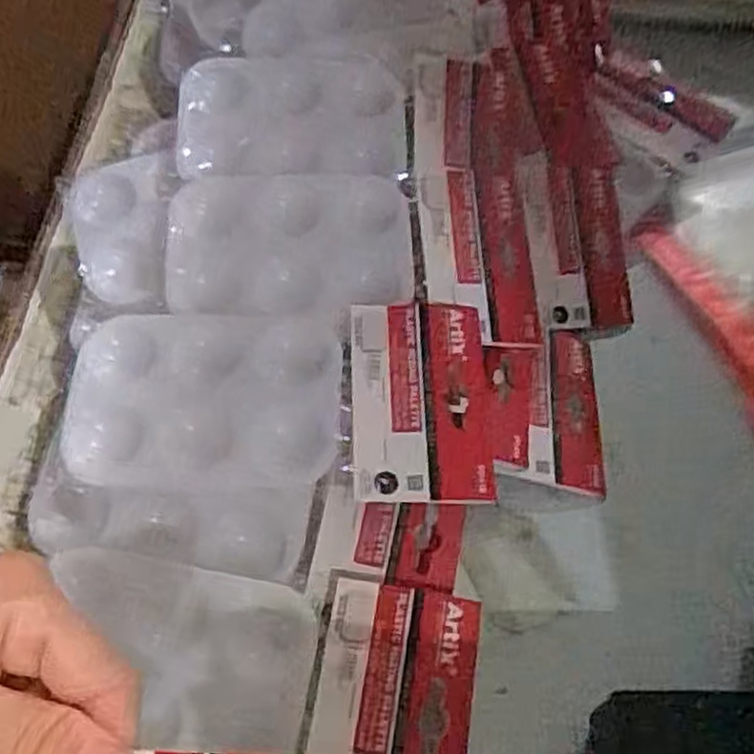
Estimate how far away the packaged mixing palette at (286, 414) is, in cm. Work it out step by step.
Opposite edges: (67, 403), (488, 403)
Real size ~ 19.7 cm
Apparent size = 488 - 67 = 421 px
Focal length ~ 770 px
Distance from the camera = focal length * real size / apparent size = 770 * 19.7 / 421 = 36.0 cm
